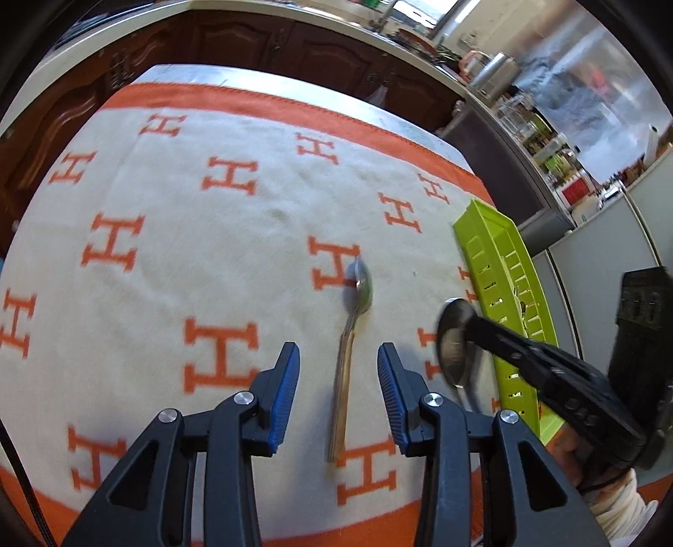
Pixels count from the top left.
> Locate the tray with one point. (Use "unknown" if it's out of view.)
x=492, y=248
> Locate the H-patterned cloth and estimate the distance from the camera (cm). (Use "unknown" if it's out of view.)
x=189, y=219, 16 cm
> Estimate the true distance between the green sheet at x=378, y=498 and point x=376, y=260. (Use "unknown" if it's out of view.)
unknown
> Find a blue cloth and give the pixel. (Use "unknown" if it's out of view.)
unknown
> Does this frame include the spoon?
Yep.
